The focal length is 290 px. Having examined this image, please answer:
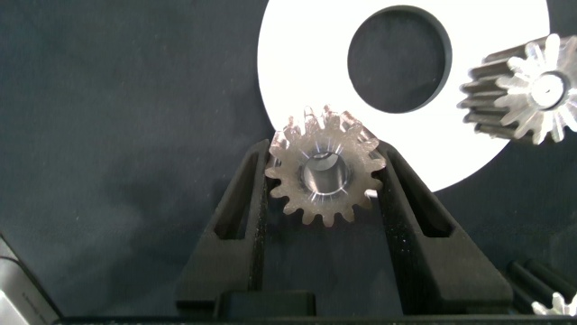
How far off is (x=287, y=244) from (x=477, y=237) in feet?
0.347

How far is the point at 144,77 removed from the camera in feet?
0.501

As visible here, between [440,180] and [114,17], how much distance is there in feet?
0.611

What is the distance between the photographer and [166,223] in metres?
0.169

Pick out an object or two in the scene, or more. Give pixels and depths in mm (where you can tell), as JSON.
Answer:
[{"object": "white disc", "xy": [298, 81], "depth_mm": 144}, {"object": "smaller gear", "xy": [322, 176]}]

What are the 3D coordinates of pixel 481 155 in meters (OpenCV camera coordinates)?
(0.096, -0.004, 0.147)

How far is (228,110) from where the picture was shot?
15.4 centimetres

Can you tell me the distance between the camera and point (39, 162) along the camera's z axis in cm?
16.5

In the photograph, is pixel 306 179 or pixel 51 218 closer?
pixel 306 179

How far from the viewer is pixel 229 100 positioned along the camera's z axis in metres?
0.153

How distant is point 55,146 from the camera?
0.163 metres

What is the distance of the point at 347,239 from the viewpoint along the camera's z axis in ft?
0.542

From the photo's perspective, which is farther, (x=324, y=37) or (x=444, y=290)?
(x=324, y=37)

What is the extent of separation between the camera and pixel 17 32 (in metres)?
0.152

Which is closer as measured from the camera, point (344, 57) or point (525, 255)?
point (344, 57)

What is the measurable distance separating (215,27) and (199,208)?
0.317ft

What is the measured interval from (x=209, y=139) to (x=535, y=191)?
0.176 m

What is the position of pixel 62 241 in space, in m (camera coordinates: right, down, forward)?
(-0.138, 0.047, 0.175)
